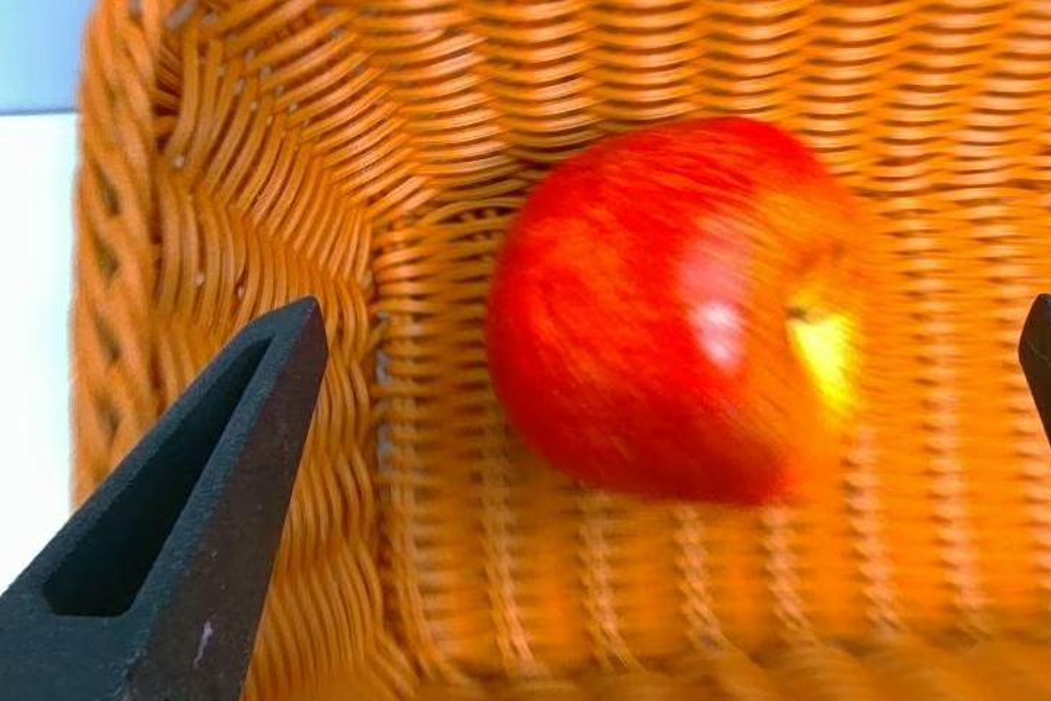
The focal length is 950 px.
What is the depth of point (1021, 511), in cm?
24.4
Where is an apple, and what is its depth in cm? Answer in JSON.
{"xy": [675, 313], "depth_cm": 16.7}
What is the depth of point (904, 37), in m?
0.216
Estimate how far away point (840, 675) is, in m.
0.221
